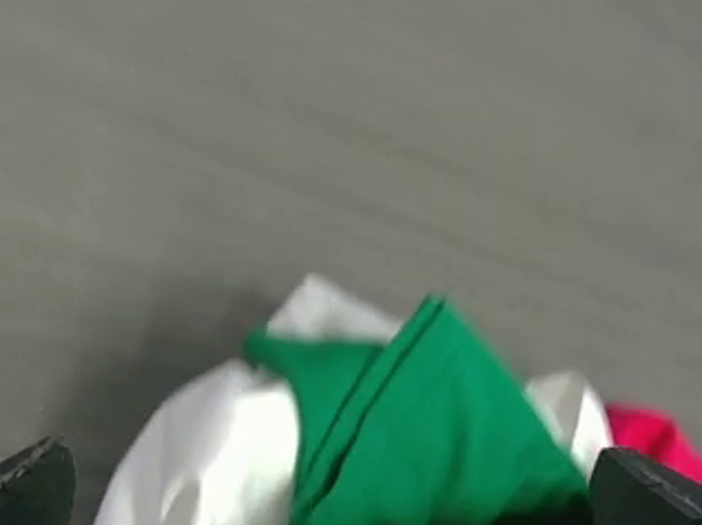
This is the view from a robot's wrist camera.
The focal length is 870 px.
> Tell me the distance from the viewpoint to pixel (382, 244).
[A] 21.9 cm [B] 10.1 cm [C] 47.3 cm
C
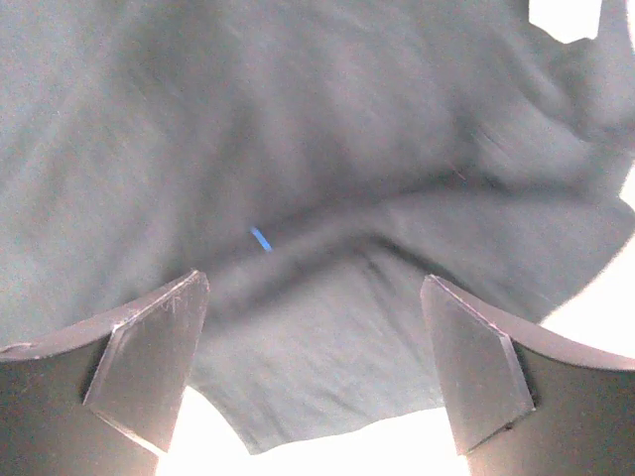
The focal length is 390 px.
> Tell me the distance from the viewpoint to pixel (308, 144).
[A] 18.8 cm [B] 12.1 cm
A
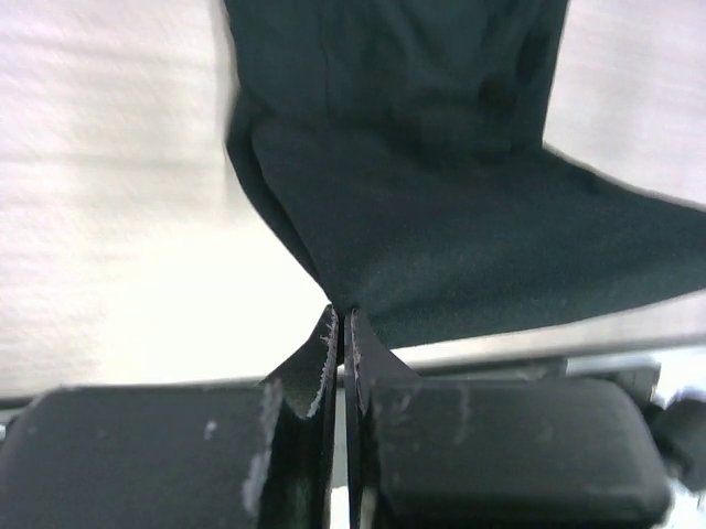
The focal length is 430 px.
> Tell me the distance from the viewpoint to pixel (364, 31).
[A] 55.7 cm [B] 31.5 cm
B
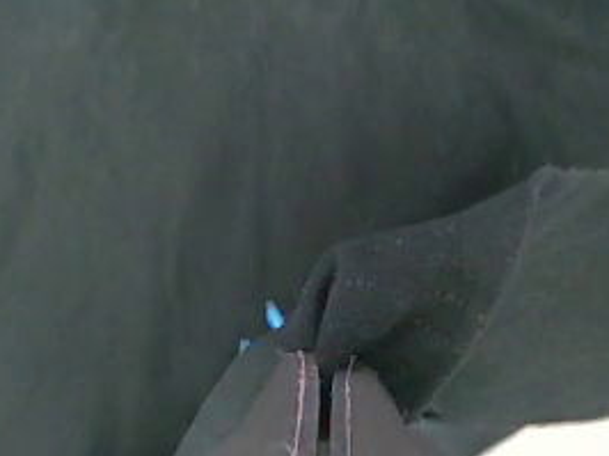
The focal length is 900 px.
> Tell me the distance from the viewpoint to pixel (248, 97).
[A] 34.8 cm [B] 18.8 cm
A
